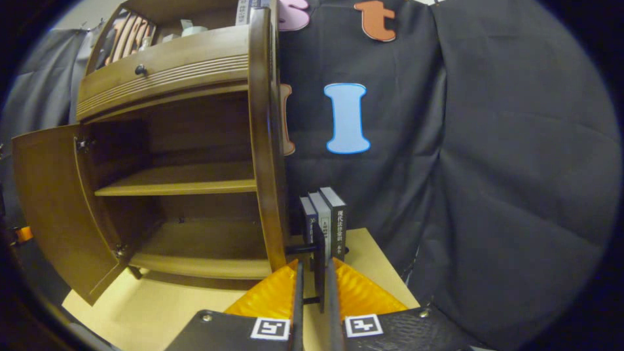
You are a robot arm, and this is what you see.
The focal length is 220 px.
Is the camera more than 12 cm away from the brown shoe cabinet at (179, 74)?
yes
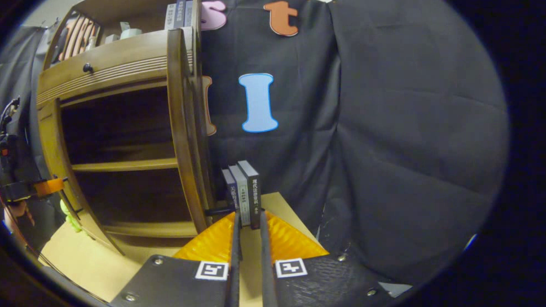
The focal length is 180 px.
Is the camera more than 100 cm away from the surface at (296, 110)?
no
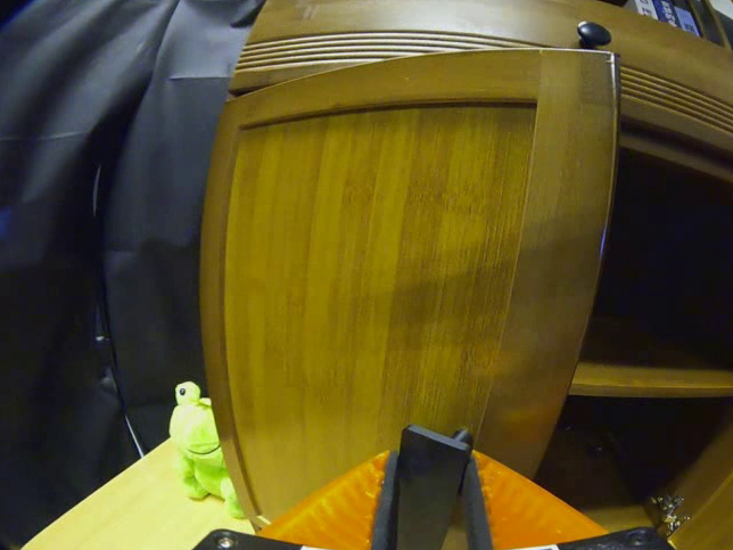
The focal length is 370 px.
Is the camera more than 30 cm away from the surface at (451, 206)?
no
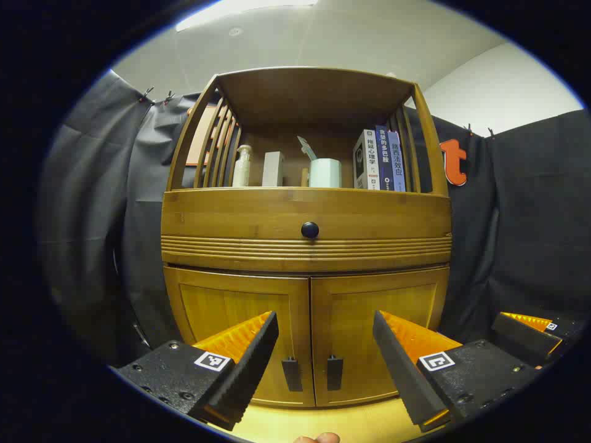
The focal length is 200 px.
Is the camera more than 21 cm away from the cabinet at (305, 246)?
yes
